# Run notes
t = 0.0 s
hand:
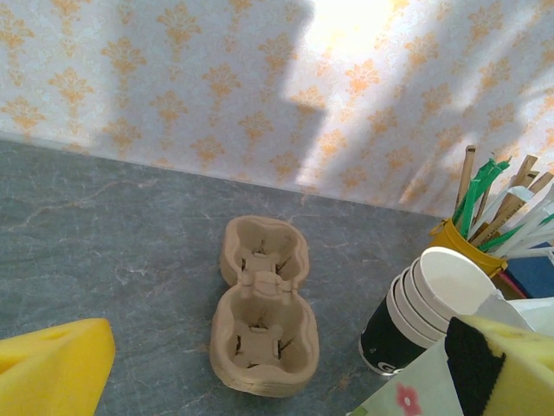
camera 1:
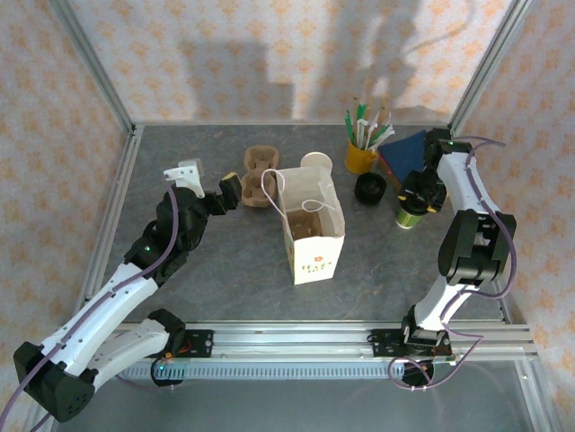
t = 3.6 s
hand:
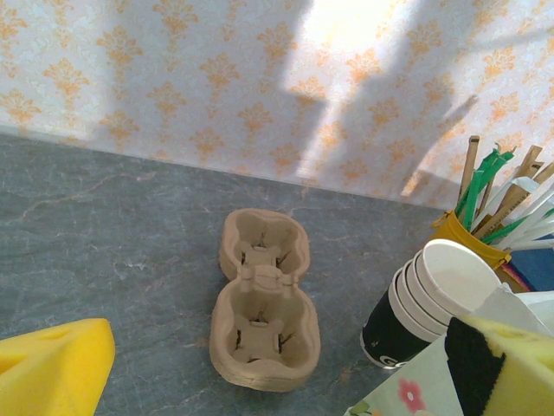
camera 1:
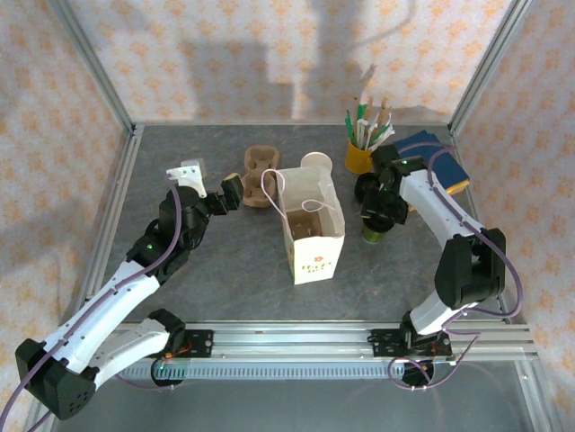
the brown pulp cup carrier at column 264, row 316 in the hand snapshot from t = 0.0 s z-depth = 378 millimetres
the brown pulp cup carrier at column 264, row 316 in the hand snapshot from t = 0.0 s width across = 101 millimetres
